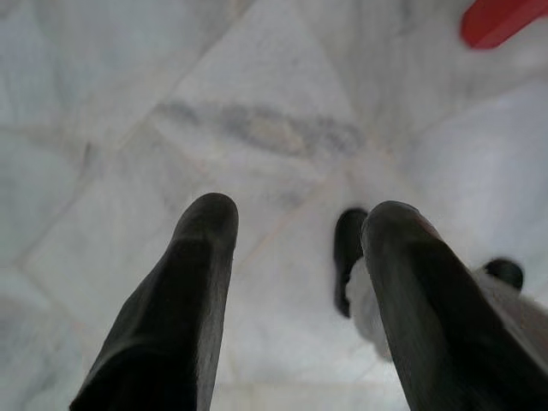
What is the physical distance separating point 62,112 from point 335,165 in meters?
0.54

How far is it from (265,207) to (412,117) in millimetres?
307

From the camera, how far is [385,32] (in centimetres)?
61.3

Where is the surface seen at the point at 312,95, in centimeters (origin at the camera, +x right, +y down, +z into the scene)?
(6.3, -19.7, 62.6)

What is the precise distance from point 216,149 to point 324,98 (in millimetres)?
218

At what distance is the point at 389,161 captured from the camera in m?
0.62

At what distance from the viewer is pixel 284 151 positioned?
0.63 meters

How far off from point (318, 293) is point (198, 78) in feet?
1.50

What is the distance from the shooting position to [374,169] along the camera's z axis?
2.041ft

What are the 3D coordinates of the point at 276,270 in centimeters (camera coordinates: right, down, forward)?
(-0.2, 12.1, 64.3)

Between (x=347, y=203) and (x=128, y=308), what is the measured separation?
0.58m

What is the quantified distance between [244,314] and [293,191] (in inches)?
9.79

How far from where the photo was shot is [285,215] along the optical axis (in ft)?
2.09

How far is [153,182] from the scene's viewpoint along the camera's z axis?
658 millimetres

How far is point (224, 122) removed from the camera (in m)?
0.64

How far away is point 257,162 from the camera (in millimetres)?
638

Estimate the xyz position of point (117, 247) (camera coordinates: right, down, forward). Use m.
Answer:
(-0.310, 0.082, 0.671)

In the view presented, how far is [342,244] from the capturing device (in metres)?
0.61
